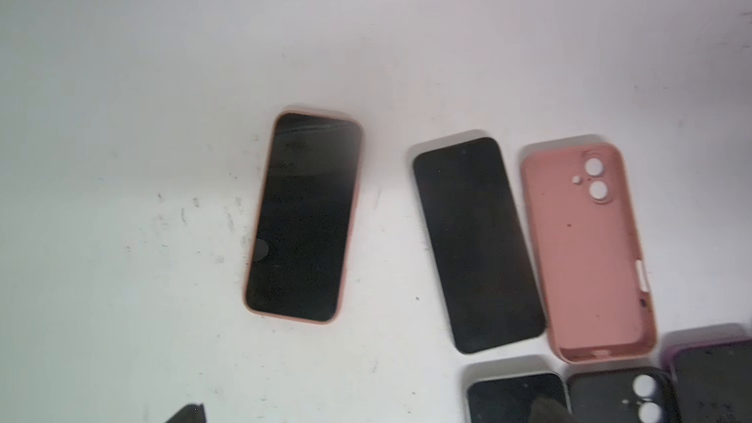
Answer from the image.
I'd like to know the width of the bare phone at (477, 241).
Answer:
roughly 6.9 cm
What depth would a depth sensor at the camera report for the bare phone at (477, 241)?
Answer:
Around 25.3 cm.
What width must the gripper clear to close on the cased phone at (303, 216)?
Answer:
Somewhere near 7.0 cm.
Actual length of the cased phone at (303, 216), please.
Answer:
Somewhere around 14.9 cm.
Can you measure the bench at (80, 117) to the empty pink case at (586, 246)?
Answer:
Best guess: 42.4 cm.
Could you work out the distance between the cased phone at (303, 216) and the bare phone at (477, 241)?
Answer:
13.3 cm or so.
